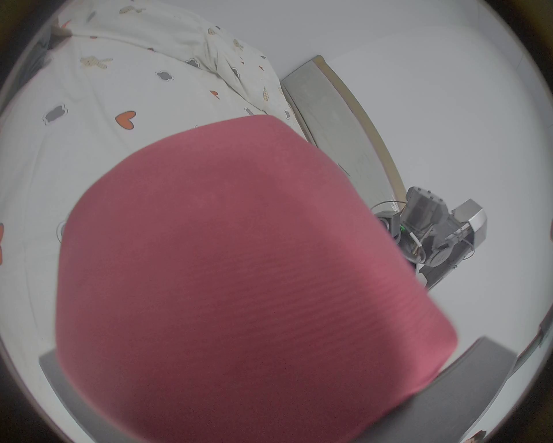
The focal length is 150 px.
Operator: how far away is the spot at (282, 108) from the camera in this shot
Robot: 52.2 cm
Operator: Find the distance between the spot at (362, 123) and the spot at (379, 191).
Robot: 42.5 cm
Operator: quick q: the spot at (412, 232) under 10 cm from the cam?
Robot: Nope
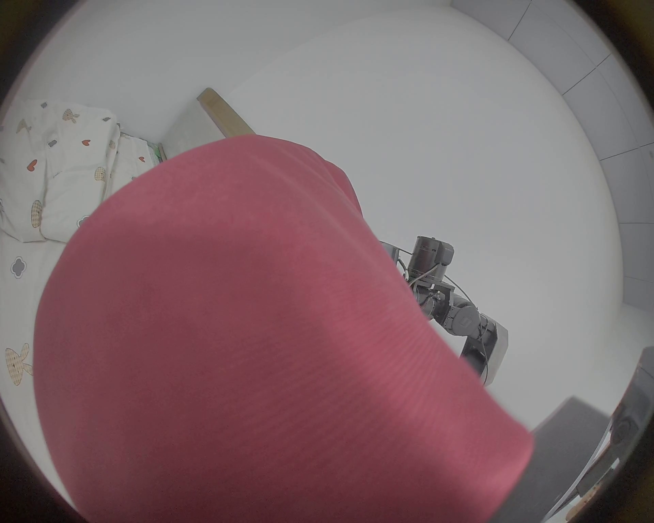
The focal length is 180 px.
Operator: how far away is the spot at (392, 223) from the camera in this shot
Robot: 59.9 cm
Operator: Find the distance between the spot at (392, 223) and the spot at (317, 144).
Robot: 43.0 cm
Operator: quick q: the spot at (372, 175) under 100 cm from the cam?
Robot: Yep
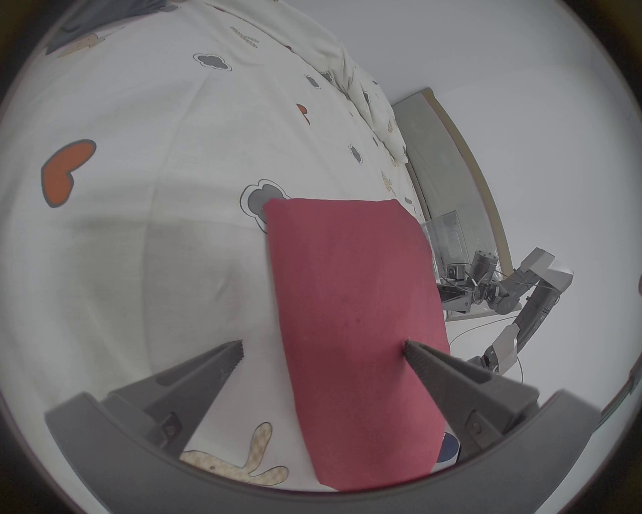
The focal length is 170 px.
Operator: how far away is the spot at (250, 248) from the camera in this shot
Robot: 10.7 cm
Operator: Find the distance between the spot at (375, 208) and the spot at (370, 101).
Robot: 55.0 cm
Operator: quick q: the spot at (375, 208) under 20 cm from the cam?
Robot: Yep
